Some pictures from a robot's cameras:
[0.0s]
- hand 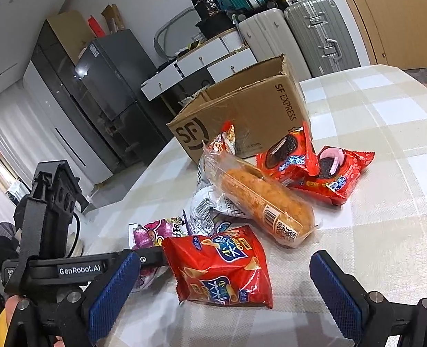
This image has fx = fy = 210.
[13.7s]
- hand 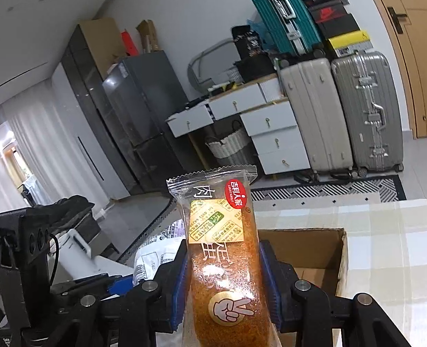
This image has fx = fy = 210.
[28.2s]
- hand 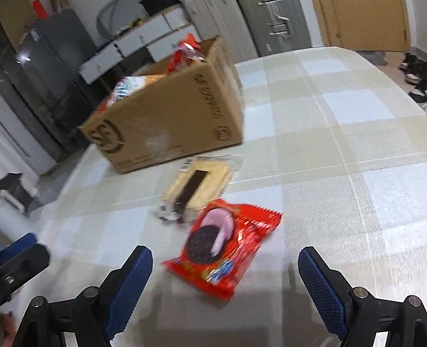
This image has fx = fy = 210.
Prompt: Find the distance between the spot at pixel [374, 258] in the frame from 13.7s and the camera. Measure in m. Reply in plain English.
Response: Relative to the camera, the spot at pixel [374, 258] in the frame from 13.7s sits at a depth of 0.29 meters.

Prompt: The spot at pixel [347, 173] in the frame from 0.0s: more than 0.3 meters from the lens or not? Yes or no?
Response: No

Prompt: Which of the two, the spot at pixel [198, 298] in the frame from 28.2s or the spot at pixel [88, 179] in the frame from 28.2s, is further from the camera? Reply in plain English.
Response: Between the spot at pixel [198, 298] in the frame from 28.2s and the spot at pixel [88, 179] in the frame from 28.2s, the more distant from the lens is the spot at pixel [88, 179] in the frame from 28.2s.

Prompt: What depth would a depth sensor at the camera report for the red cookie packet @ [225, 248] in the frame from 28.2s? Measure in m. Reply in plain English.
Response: The distance from the camera to the red cookie packet @ [225, 248] in the frame from 28.2s comes out to 0.15 meters.

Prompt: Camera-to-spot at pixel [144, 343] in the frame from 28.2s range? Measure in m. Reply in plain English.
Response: The distance between the lens and the spot at pixel [144, 343] in the frame from 28.2s is 0.14 meters.

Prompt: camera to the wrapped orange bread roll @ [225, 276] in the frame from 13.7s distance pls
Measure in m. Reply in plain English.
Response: In camera coordinates, the wrapped orange bread roll @ [225, 276] in the frame from 13.7s has a depth of 0.10 meters.

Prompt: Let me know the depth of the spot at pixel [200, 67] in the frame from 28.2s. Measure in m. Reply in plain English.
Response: The distance from the camera to the spot at pixel [200, 67] in the frame from 28.2s comes out to 0.20 meters.

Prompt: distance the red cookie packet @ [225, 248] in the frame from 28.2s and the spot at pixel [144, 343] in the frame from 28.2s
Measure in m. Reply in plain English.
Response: The direct distance between the red cookie packet @ [225, 248] in the frame from 28.2s and the spot at pixel [144, 343] in the frame from 28.2s works out to 0.12 meters.

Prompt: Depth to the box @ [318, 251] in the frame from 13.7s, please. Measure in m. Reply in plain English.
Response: Relative to the camera, the box @ [318, 251] in the frame from 13.7s sits at a depth of 0.32 meters.

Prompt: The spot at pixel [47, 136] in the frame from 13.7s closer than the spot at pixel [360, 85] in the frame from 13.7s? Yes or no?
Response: No

